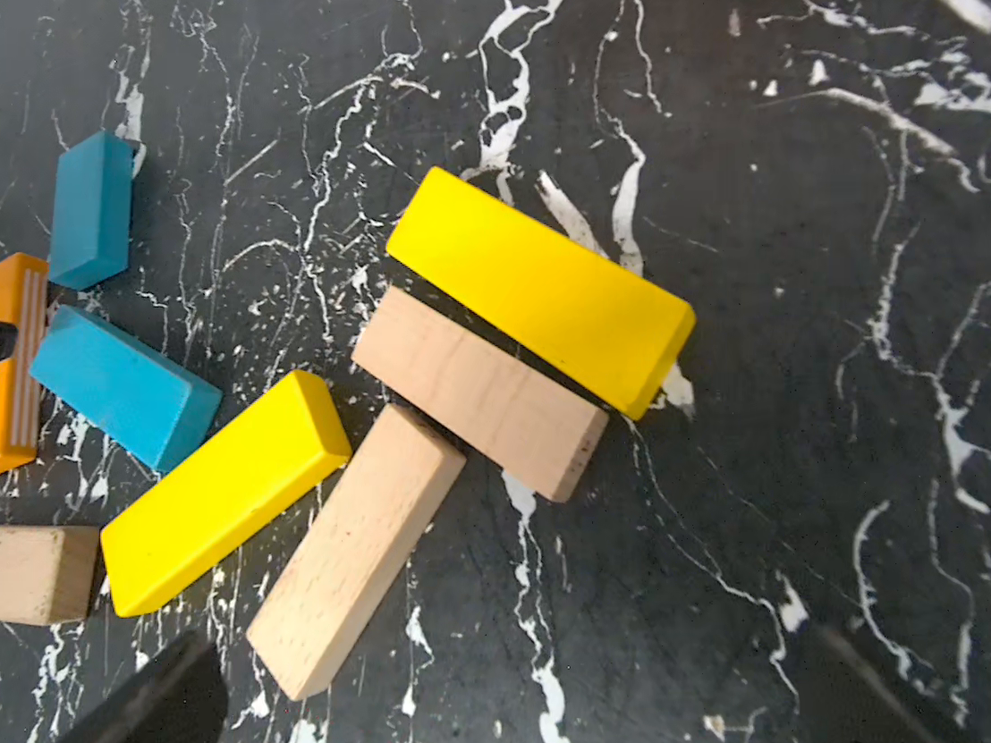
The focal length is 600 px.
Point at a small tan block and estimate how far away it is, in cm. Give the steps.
Position in the image: (401, 473)
Edges: (310, 530), (393, 581)
Size in pixels = √((393 − 310)² + (581 − 530)²) = 97 px
Real size ≈ 2.8 cm
Depth = focal length × real size / size in pixels = 600 × 2.8 / 97 = 17.3 cm
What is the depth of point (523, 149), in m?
0.197
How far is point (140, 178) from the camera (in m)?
0.271
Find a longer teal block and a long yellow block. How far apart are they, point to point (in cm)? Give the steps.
Longer teal block: pixel (108, 376), depth ≈ 22.4 cm
Long yellow block: pixel (282, 447), depth ≈ 18.6 cm
Difference across the image ≈ 8.1 cm
Depth difference = 22.4 − 18.6 = 3.8 cm
Straight-line distance = √(difference across the image² + depth difference²) = √(8.1² + 3.8²) = 8.9 cm
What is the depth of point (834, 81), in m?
0.163
